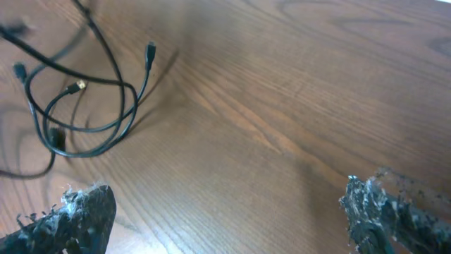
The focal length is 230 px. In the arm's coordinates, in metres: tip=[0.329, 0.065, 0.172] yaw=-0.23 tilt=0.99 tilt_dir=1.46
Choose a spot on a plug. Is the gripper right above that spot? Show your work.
Plug: pixel (151, 49)
Where the gripper would land: (252, 244)
Error right in the picture ≈ -0.169 m
Error up in the picture ≈ 0.324 m
Picture right, in the arm's axes = (cos(yaw), sin(yaw)) = (cos(-0.23), sin(-0.23)) = (0.974, -0.228)
Picture up, in the arm's axes = (-sin(yaw), cos(yaw)) = (0.228, 0.974)
Move = error right × picture right + error up × picture up = -0.169 × (0.974, -0.228) + 0.324 × (0.228, 0.974) = (-0.091, 0.354) m
New position = tip + move = (0.329, 0.065) + (-0.091, 0.354) = (0.238, 0.419) m
Length of the move = √((-0.091)² + 0.354²) = 0.366 m
Lined up (within 0.02 m)? 0.366 ≥ 0.02, so no
